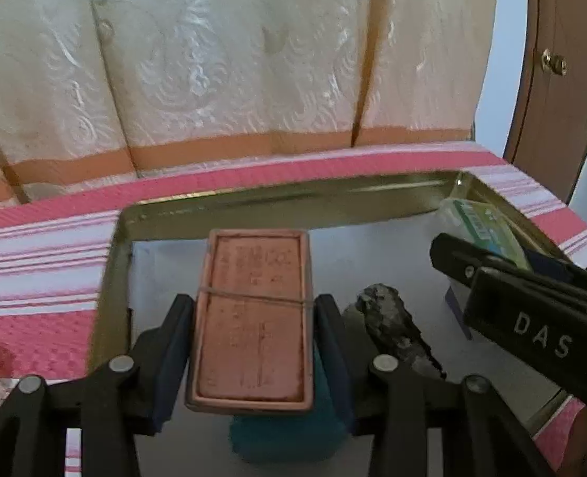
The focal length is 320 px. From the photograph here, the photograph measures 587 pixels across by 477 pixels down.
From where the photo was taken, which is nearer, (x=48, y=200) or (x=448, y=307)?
(x=448, y=307)

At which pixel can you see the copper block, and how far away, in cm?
(254, 314), 10.8 cm

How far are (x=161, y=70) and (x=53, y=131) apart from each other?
0.129 metres

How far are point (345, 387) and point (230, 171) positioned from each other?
0.290 meters

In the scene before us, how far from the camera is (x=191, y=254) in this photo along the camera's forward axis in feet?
0.688

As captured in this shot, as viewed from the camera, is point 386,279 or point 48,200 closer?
point 386,279

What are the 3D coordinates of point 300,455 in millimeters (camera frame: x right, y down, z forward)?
(6, 90, 112)

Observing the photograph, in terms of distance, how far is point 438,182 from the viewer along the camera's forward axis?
0.259m

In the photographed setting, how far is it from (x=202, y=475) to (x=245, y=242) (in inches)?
4.20

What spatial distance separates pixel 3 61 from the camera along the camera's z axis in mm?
178

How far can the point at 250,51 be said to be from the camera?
27.1 centimetres

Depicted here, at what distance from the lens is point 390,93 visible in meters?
0.358

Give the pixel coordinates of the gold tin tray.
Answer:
(116, 273)

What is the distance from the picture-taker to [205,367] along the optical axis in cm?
9.5

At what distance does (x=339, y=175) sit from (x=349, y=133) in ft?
0.257

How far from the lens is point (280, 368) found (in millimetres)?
97

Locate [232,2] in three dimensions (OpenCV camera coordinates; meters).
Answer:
(-0.049, -0.215, 0.231)

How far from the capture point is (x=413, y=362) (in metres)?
0.130

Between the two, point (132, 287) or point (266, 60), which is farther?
point (266, 60)
